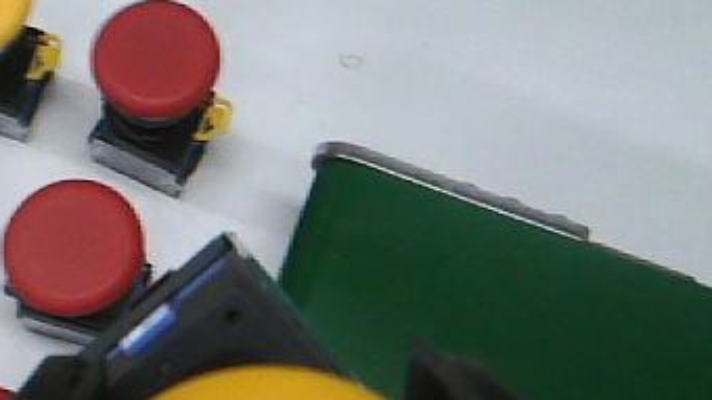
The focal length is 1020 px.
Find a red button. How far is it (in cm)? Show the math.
Pixel: (153, 55)
Edge pixels: (93, 59), (218, 59)
Apparent size = 218 - 93 = 125 px
Physical size ~ 3.6 cm
Distance = focal length * physical size / apparent size = 1020 * 3.6 / 125 = 29.4 cm
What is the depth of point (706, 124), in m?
0.386
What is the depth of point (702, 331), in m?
0.288
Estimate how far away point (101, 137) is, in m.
0.339
